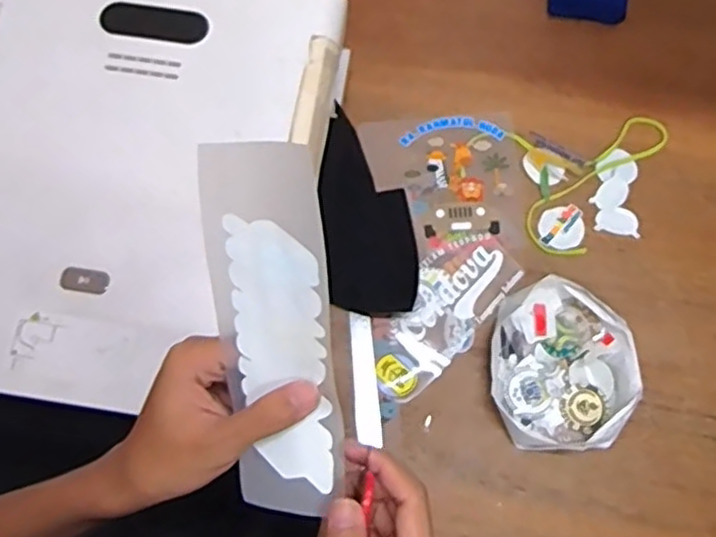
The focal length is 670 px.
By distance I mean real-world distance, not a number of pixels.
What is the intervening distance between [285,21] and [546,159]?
0.388 m

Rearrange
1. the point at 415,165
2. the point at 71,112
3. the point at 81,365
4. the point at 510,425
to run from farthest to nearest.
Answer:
1. the point at 415,165
2. the point at 510,425
3. the point at 71,112
4. the point at 81,365

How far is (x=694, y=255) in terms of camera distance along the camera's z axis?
872 millimetres

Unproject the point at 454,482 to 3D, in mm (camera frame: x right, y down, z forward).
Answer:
(114, 252, 790)

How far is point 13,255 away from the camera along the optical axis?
67.8cm

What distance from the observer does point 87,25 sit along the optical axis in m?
0.744

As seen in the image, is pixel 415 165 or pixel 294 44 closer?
pixel 294 44

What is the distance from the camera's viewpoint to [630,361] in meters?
0.788

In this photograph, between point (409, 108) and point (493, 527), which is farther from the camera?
point (409, 108)

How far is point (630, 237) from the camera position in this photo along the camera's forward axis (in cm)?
87.6

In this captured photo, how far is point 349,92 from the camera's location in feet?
3.027

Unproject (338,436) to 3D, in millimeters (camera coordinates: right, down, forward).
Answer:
(-10, 87, 347)

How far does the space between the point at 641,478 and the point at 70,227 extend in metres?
0.702

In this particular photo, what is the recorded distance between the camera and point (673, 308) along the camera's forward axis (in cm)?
84.8

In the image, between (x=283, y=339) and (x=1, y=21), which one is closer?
(x=283, y=339)

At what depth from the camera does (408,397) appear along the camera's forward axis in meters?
0.808

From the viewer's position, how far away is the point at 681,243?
2.877 ft

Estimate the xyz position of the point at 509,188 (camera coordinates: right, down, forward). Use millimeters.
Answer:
(200, -106, 890)

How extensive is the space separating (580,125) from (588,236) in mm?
160

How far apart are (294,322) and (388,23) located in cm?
74.5

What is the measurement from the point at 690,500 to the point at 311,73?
0.654 metres

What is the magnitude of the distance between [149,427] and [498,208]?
0.628m

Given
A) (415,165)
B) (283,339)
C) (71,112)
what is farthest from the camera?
(415,165)
